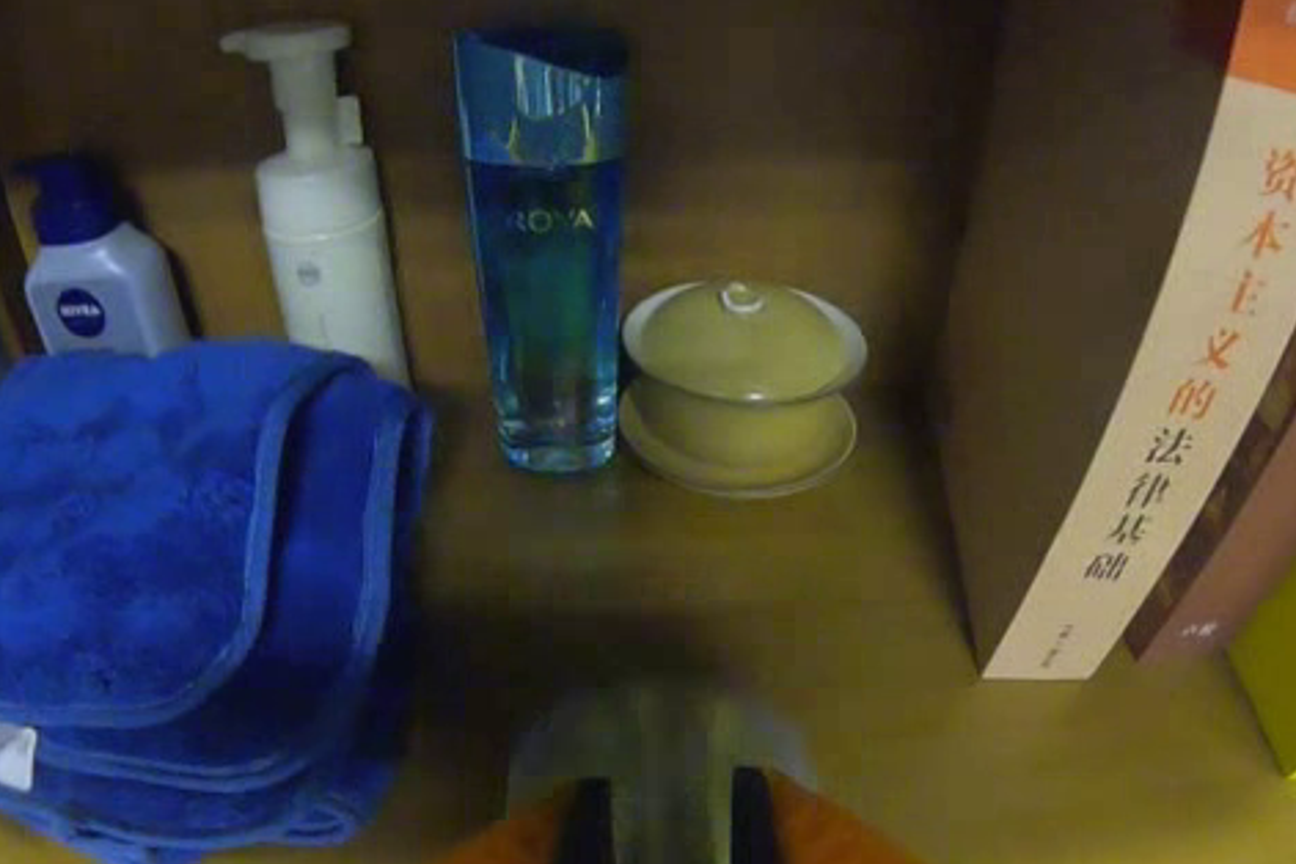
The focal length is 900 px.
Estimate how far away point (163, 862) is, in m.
0.186
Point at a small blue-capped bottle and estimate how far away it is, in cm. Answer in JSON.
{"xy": [100, 271], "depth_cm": 28.8}
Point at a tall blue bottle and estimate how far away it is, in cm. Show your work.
Position in the image: (543, 251)
Opposite edges: (471, 251), (620, 251)
Apparent size = 620 - 471 = 149 px
Actual size: about 4.7 cm
Distance from the camera = focal length * actual size / apparent size = 900 * 4.7 / 149 = 28.4 cm
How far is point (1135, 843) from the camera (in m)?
0.208
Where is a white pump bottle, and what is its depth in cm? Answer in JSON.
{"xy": [323, 210], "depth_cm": 28.0}
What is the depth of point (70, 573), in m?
0.192
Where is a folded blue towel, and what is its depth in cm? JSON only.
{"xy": [130, 598], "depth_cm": 19.1}
